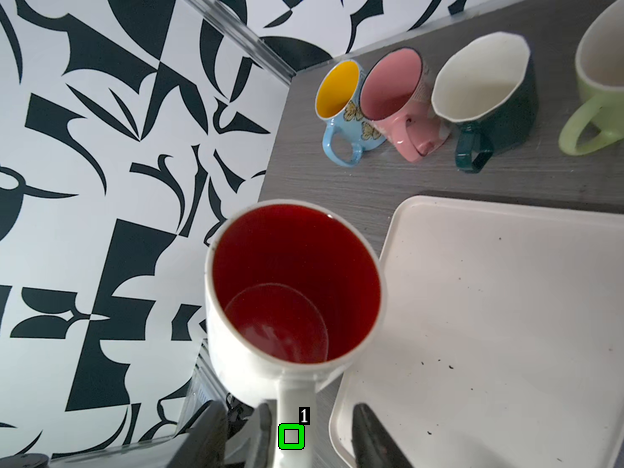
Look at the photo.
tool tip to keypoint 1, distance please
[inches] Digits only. 0.5
